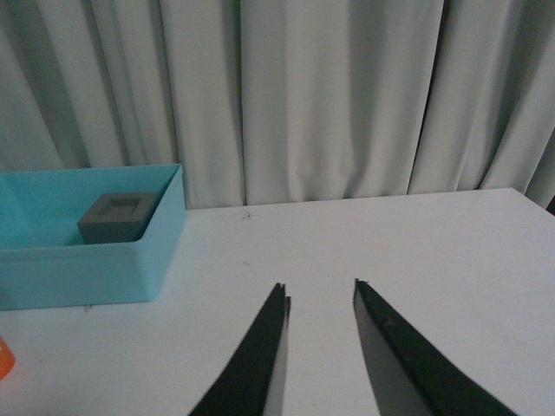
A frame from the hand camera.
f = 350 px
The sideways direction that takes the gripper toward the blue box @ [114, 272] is left.
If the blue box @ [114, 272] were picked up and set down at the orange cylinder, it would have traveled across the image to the left.
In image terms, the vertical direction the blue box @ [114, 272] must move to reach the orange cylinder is down.
